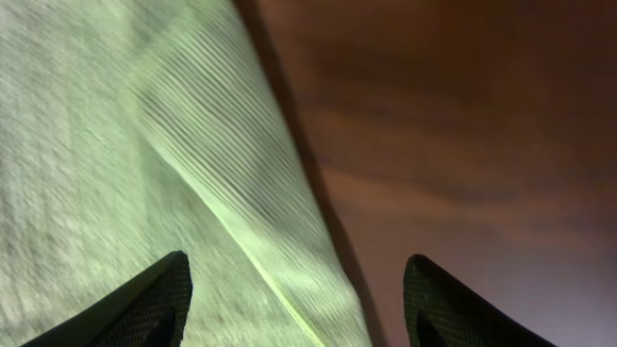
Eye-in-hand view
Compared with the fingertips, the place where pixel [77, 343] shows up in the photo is lower.
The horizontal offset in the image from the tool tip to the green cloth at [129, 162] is 0.07 m to the left.
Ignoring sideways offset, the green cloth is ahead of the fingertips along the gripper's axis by 0.06 m.
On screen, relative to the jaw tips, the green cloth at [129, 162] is higher.
